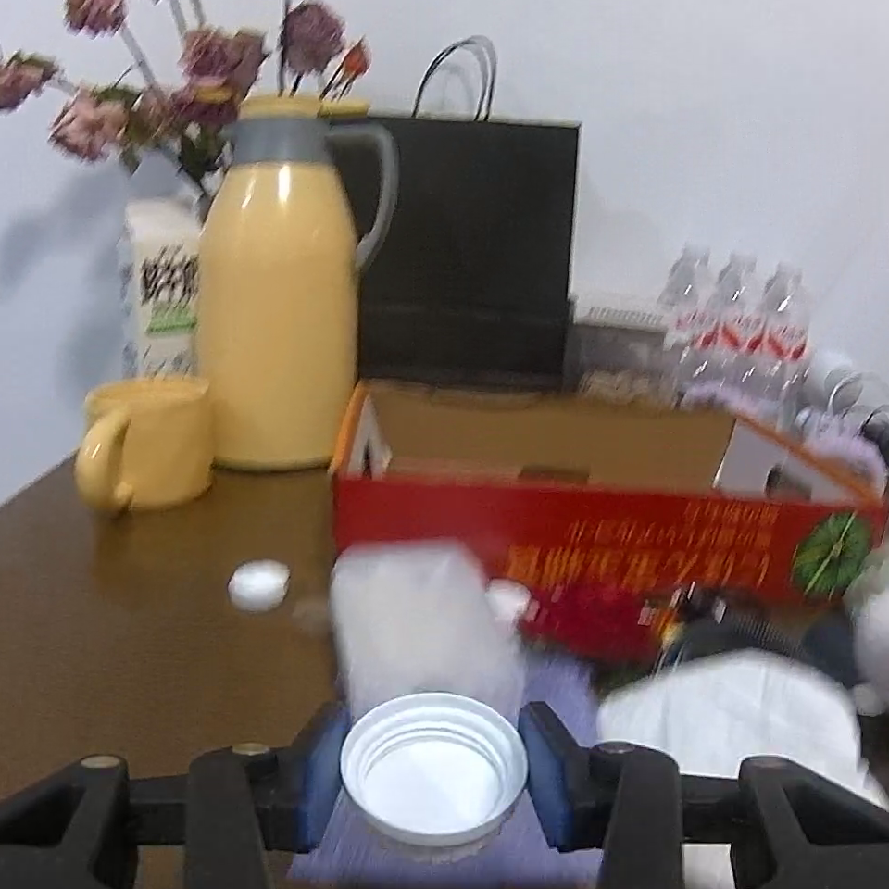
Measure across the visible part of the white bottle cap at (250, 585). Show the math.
Actual span ≈ 3.2 cm
Opposite edges: (228, 585), (287, 585)
Apparent span = 287 - 228 = 59 px
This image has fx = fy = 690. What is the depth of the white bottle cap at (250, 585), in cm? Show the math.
Distance from the camera = focal length * actual span / apparent span = 690 * 3.2 / 59 = 37.4 cm
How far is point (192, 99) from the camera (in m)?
0.486
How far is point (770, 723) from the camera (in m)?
0.208
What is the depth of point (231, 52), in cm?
46.4
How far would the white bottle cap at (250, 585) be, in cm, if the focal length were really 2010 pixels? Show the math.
Distance from the camera = focal length * actual span / apparent span = 2010 * 3.2 / 59 = 109.0 cm
